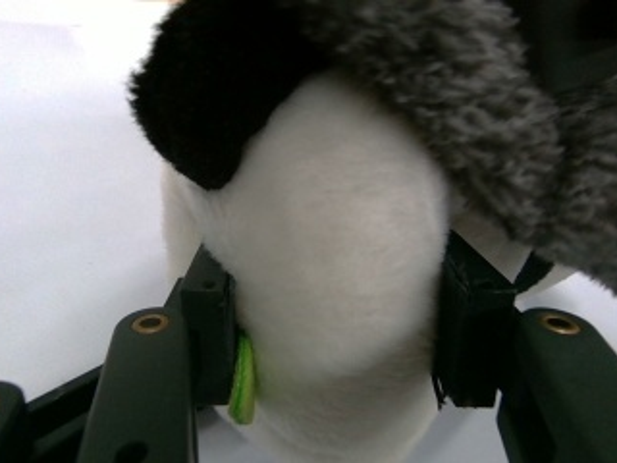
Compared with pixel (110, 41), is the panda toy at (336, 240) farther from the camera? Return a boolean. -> false
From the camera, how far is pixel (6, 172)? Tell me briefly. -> Around 17.4 centimetres.
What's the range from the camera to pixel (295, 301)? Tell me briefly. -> About 7.9 centimetres from the camera.
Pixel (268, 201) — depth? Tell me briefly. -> About 7.7 centimetres from the camera.
